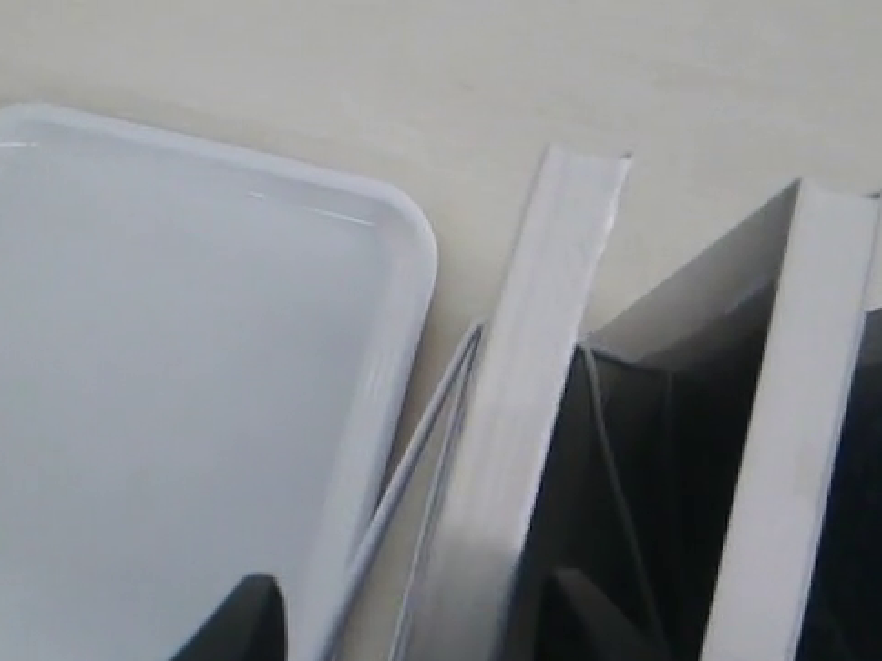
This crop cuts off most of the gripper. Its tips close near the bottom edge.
### What about the tray located at (144, 390), within 0.5 m of the jaw tips? (yes/no)
yes

